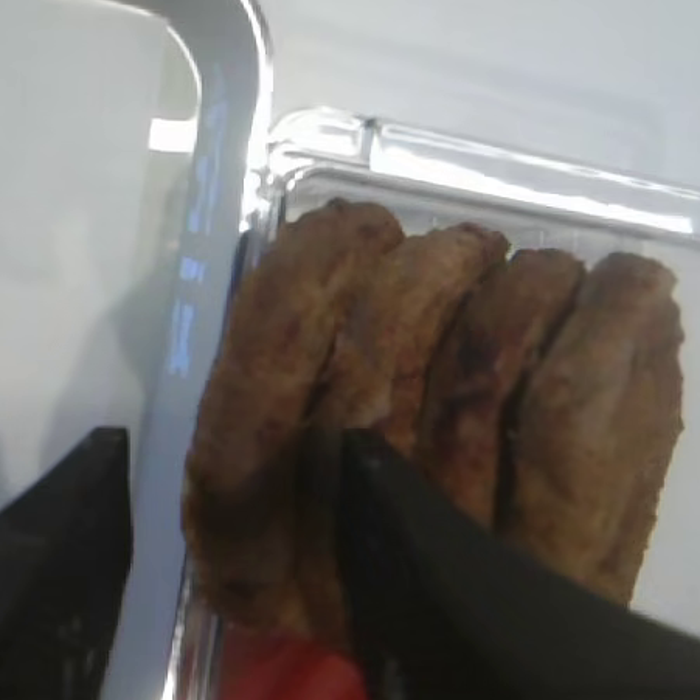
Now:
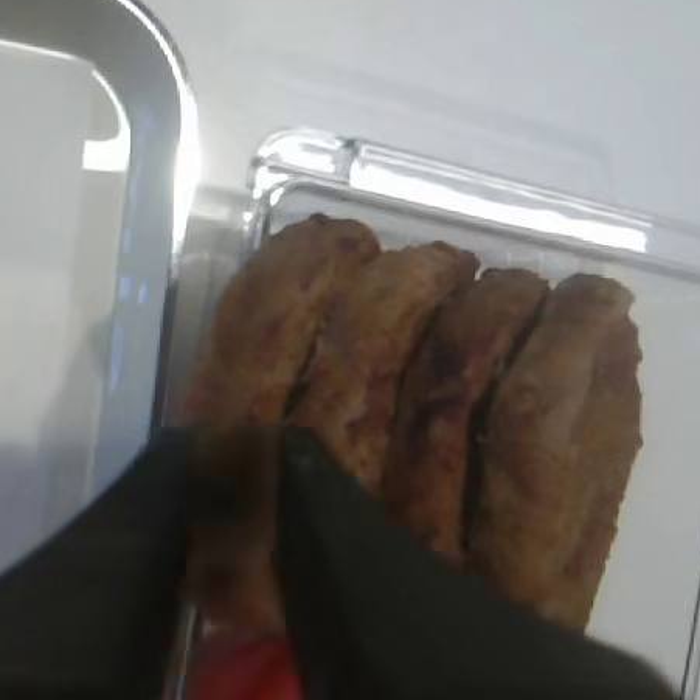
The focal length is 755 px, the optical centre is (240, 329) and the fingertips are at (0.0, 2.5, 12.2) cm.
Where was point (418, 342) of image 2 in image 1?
[444, 334]
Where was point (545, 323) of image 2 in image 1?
[581, 310]
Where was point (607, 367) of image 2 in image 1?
[647, 353]
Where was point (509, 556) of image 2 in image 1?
[543, 556]
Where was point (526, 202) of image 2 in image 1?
[562, 180]
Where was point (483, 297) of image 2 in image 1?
[514, 282]
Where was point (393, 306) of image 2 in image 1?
[417, 298]
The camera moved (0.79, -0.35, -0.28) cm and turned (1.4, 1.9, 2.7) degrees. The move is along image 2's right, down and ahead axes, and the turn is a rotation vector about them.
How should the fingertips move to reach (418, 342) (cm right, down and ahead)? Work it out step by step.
Same point in image 1: (444, 334)
Lens distortion: small
Without the rotation = (444, 334) rotated by (-1.4, -1.9, -2.7) degrees = (418, 343)
Disparity in y = 343 − 342 = 1 px, too small to triangulate
Depth ≈ 15.0 cm
Right of the camera = (x − centre x) × depth / focal length = (418 − 240) × 15.0 / 755 = 3.5 cm
Down from the camera = (y − centre y) × depth / focal length = (342 − 329) × 15.0 / 755 = 0.3 cm
From the fingertips = (right, down, depth) − fingertips = (3.5, 0.3, 15.0) − (0.0, 2.5, 12.2) = (3.5, -2.2, 2.8) cm
Would the fingertips close on that exact spot? no
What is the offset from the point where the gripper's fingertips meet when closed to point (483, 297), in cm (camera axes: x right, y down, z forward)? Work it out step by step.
Same point in image 1: (514, 282)
Lens distortion: small
Without the rotation = (514, 282) rotated by (-1.4, -1.9, -2.7) degrees = (484, 289)
Disparity in y = 289 − 297 = -8 px, too small to triangulate
Depth ≈ 15.7 cm
Right of the camera = (x − centre x) × depth / focal length = (483 − 240) × 15.7 / 755 = 5.1 cm
Down from the camera = (y − centre y) × depth / focal length = (297 − 329) × 15.7 / 755 = -0.7 cm
From the fingertips = (right, down, depth) − fingertips = (5.1, -0.7, 15.7) − (0.0, 2.5, 12.2) = (5.1, -3.2, 3.5) cm
Would the fingertips close on that exact spot? no
